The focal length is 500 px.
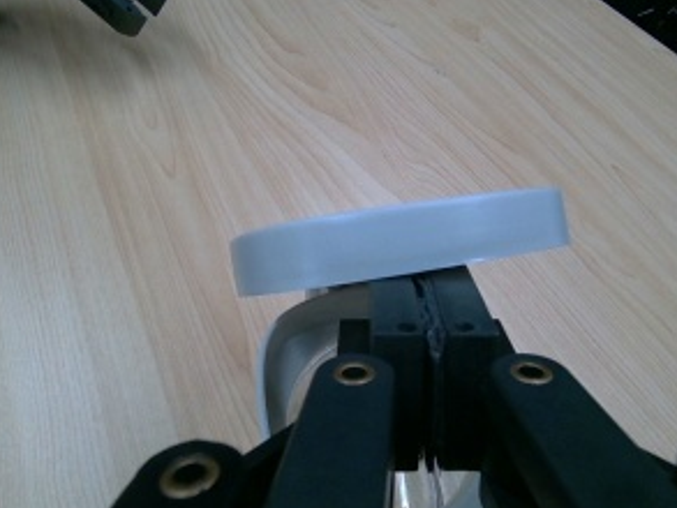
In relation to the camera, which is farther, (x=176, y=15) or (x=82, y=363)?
(x=176, y=15)

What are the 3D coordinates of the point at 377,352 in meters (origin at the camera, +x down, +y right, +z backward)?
(0.015, 0.006, -0.078)

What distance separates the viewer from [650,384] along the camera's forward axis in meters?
0.258

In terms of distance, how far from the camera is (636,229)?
323 millimetres

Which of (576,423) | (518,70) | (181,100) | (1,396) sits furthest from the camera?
(518,70)

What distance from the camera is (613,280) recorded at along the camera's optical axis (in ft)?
0.974

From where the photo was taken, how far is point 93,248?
291mm

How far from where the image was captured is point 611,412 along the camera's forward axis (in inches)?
9.75

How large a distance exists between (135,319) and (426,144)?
0.736 feet

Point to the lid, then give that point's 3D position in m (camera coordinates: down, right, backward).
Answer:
(403,241), at (-0.002, 0.012, -0.091)

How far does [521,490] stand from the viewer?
0.065m

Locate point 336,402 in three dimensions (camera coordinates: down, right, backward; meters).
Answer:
(0.019, 0.000, -0.065)

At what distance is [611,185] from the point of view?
1.136 ft

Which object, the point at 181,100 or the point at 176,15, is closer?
the point at 181,100

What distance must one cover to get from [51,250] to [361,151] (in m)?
0.199

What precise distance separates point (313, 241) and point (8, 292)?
24.5 centimetres

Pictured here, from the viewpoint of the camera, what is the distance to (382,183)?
334 mm

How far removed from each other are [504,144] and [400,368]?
0.326 metres
